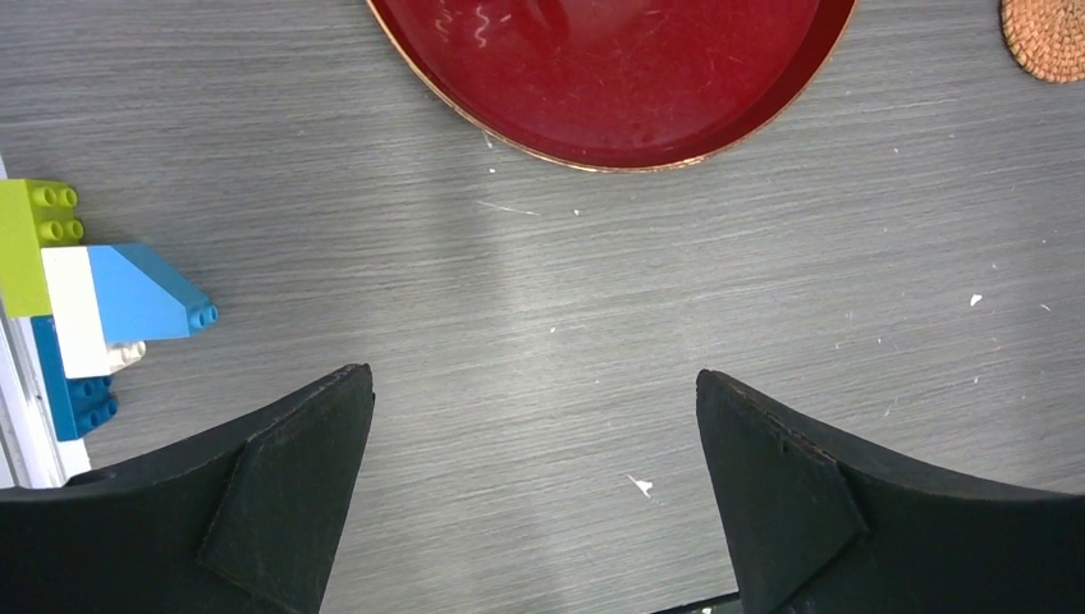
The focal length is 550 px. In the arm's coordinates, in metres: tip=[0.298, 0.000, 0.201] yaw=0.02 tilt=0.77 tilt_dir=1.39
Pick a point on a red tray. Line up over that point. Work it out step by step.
Red tray: pixel (616, 83)
Spot straight below the gripper: (478, 302)
Gap right in the picture ≈ 0.081 m
Gap up in the picture ≈ 0.128 m
Picture right, in the arm's axes = (cos(yaw), sin(yaw)) = (cos(0.02), sin(0.02)) = (1.000, 0.020)
Picture up, in the arm's axes = (-sin(yaw), cos(yaw)) = (-0.020, 1.000)
Move = gap right · picture right + gap up · picture up = 0.081 · (1.000, 0.020) + 0.128 · (-0.020, 1.000) = (0.078, 0.130) m
Target = tip + move = (0.298, 0.000) + (0.078, 0.130) = (0.376, 0.130) m
Length of the move = √(0.078² + 0.130²) = 0.152 m
Lined up already (within 0.02 m)? 0.152 ≥ 0.02, so no
